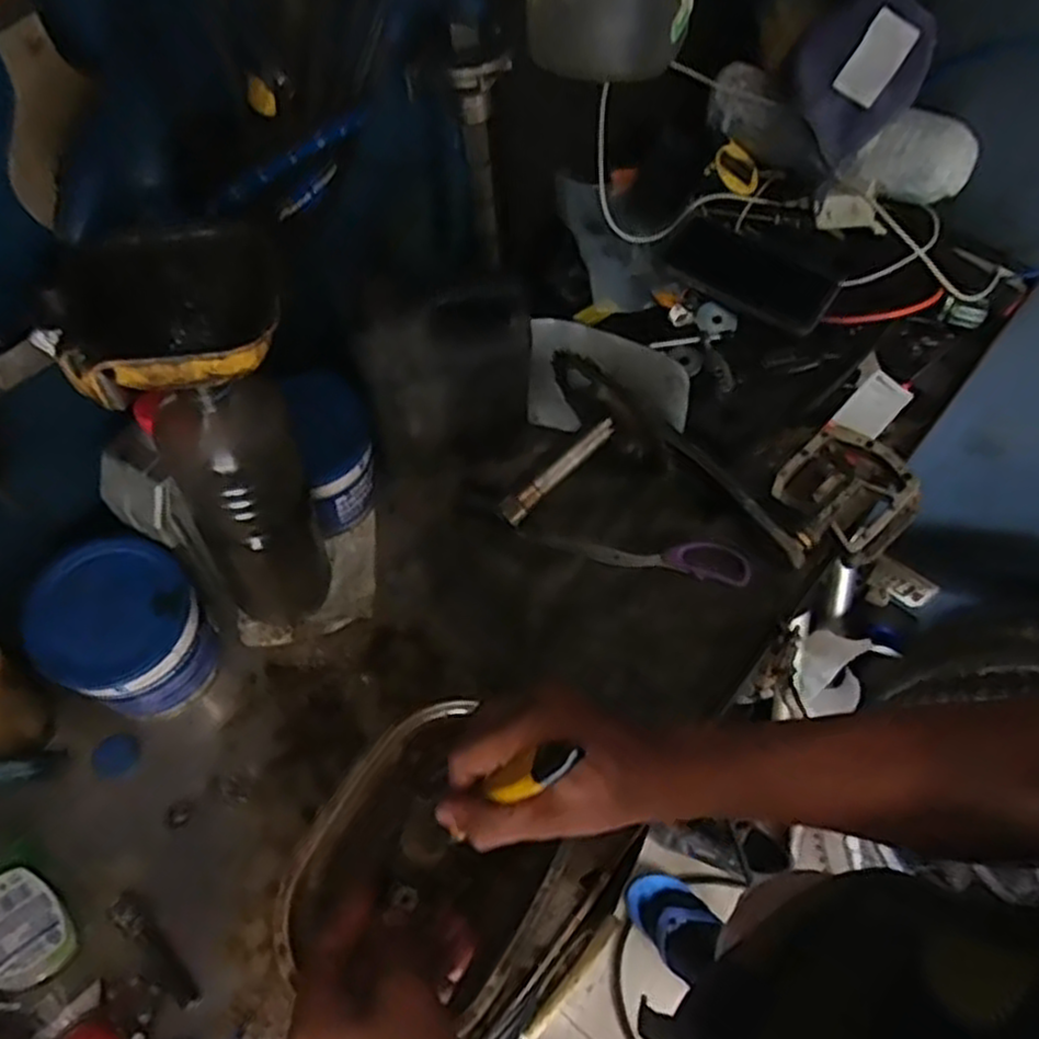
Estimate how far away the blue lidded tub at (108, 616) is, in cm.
56.8
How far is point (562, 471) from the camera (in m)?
0.626
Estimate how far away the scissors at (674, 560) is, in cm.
66.0
